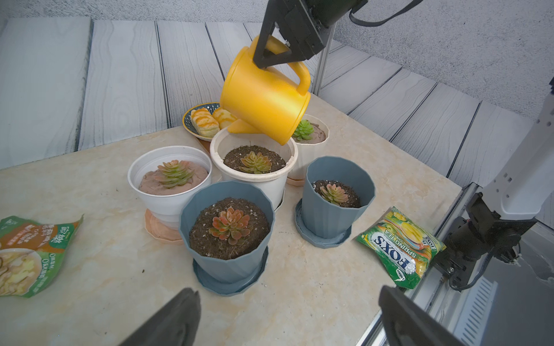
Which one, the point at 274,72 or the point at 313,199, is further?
the point at 313,199

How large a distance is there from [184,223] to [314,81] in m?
0.861

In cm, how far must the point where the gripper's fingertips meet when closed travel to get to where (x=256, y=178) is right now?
23.6

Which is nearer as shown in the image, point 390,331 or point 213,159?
point 390,331

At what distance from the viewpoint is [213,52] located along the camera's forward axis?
2.009ft

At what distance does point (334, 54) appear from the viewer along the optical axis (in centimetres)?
89.4

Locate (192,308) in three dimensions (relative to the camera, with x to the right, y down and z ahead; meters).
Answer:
(-0.040, 0.050, 0.084)

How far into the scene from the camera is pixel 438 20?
60.6 centimetres

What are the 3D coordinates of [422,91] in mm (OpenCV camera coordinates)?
(493, -307, 688)

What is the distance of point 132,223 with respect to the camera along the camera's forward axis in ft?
1.275

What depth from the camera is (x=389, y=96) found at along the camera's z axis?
762mm

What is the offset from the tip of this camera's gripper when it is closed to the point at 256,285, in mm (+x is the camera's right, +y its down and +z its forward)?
(-49, 119, 249)

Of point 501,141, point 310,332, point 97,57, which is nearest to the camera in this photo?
point 310,332

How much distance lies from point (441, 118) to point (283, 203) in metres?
0.629

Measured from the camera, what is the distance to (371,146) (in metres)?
0.694

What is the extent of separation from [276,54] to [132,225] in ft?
1.309

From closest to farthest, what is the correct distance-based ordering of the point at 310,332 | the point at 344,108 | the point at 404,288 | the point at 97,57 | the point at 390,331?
the point at 390,331 → the point at 310,332 → the point at 404,288 → the point at 97,57 → the point at 344,108

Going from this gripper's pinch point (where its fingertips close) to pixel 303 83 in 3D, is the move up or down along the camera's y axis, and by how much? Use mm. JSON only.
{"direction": "up", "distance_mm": 180}

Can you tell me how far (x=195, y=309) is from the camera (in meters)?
0.087

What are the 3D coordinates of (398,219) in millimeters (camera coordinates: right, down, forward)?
(272, 79, 462)

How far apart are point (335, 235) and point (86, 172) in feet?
1.913

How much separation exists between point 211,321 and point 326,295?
0.646 feet

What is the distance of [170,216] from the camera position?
0.340 meters

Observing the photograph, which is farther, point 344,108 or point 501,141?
point 344,108

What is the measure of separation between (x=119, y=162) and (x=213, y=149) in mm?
317

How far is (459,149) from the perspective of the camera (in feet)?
2.113

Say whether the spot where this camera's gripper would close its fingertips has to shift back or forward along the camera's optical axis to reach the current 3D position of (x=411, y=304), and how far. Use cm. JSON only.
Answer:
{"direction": "back", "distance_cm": 1.8}
